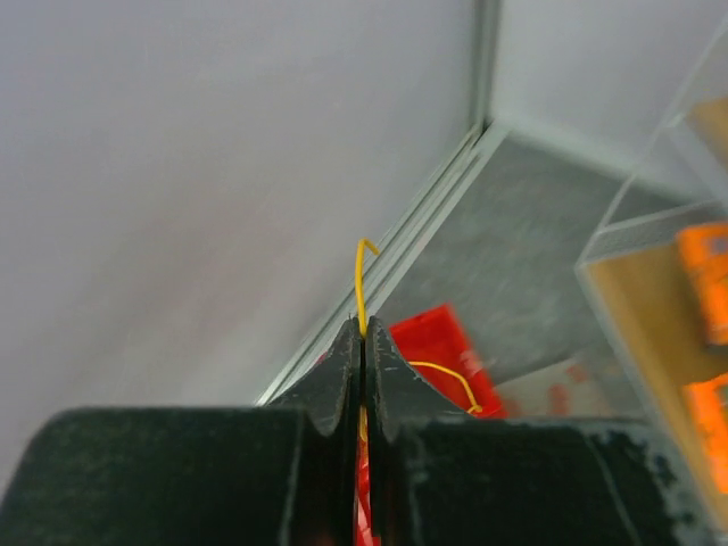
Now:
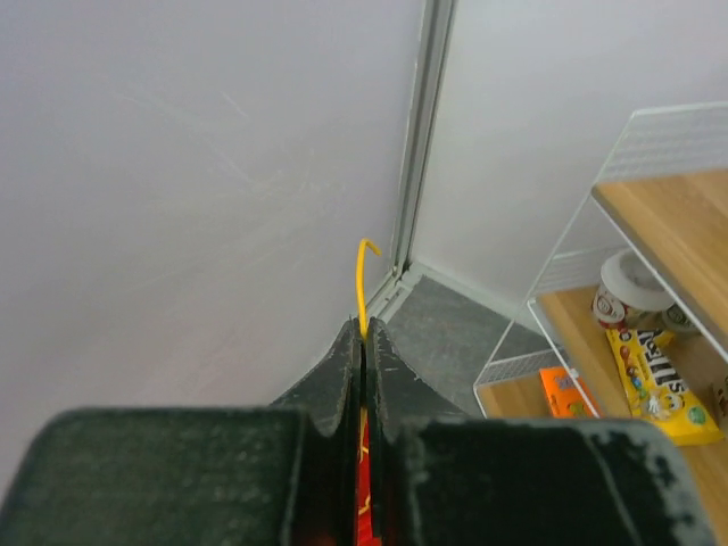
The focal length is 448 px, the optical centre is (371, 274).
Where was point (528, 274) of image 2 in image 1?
[655, 111]
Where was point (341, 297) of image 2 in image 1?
[404, 167]
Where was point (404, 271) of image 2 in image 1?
[482, 133]
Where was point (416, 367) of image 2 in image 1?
[502, 246]
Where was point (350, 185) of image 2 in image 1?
out of view
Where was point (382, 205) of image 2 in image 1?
[446, 35]
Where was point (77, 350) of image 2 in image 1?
[14, 210]
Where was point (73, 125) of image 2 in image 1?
out of view
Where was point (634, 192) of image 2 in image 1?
out of view
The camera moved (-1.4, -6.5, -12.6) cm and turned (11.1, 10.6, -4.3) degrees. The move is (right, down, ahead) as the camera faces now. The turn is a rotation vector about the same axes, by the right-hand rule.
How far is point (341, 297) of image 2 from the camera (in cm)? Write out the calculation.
Match in image 1: (404, 167)
Lens distortion: small
With the camera's turn undone = (404, 167) rotated by (-11.1, -10.6, 4.3) degrees = (325, 255)
Shift in y = 255 − 297 = -42 px
Pixels from centre = 255 − 274 = -19 px
Depth = (focal length × move down − pixels from centre × move ahead) ÷ shift = (448 × (-6.5) − (-19) × (-12.6)) ÷ (-42) = (-2912 − 239.4) ÷ (-42) = -3151.4 ÷ (-42) = 75.0 cm
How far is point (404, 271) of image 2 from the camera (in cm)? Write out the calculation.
Match in image 1: (482, 133)
Lens distortion: small
With the camera's turn undone = (482, 133) rotated by (-11.1, -10.6, 4.3) degrees = (401, 232)
Shift in y = 232 − 271 = -39 px
Pixels from centre = 232 − 274 = -42 px
Depth = (focal length × move down − pixels from centre × move ahead) ÷ shift = (448 × (-6.5) − (-42) × (-12.6)) ÷ (-39) = (-2912 − 529.2) ÷ (-39) = -3441.2 ÷ (-39) = 88.2 cm
